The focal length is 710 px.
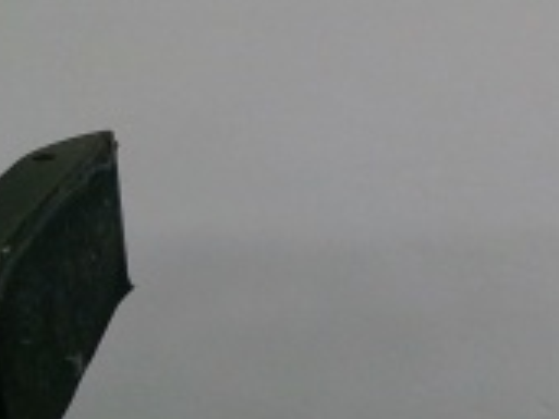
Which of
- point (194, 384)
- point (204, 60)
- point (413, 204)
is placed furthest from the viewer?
point (204, 60)

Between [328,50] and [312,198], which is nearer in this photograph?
[312,198]

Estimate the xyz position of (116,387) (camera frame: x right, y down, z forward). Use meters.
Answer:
(-0.036, 0.039, 0.163)

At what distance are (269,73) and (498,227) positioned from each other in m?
0.09

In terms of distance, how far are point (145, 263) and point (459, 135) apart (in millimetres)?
103

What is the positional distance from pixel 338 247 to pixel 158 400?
60mm

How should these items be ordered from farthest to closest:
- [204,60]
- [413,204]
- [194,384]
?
[204,60] > [413,204] > [194,384]

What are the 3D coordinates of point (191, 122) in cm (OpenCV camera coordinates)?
(-2.7, -2.7, 22.3)

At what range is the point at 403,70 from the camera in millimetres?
242

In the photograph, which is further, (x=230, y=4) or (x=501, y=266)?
(x=230, y=4)

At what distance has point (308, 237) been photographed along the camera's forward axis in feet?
0.63

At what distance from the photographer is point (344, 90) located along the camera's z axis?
234 mm

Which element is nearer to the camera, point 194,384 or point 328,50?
point 194,384

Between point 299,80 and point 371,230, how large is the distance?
0.07 m

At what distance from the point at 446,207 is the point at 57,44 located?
0.482ft

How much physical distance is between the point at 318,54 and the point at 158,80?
5.6 cm

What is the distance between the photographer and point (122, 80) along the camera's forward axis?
237 mm

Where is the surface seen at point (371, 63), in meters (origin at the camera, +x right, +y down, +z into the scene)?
(0.032, -0.051, 0.243)

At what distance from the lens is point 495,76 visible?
0.785ft

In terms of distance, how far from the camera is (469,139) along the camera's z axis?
0.715 feet

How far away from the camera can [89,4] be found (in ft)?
0.88

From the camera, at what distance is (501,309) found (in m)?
0.18

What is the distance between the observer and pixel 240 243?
0.626ft
